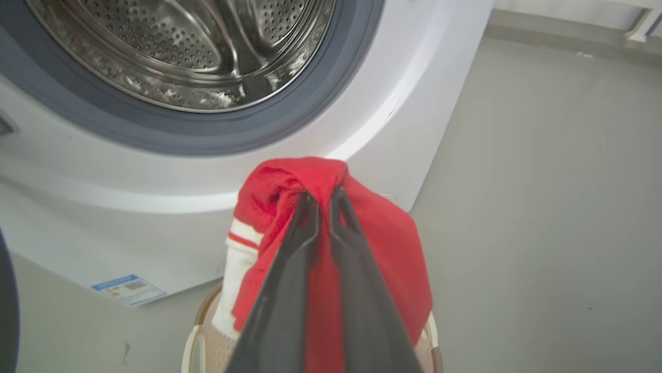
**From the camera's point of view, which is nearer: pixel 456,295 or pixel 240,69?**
pixel 456,295

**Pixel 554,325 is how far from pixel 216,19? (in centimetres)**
91.1cm

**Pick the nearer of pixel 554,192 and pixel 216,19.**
pixel 216,19

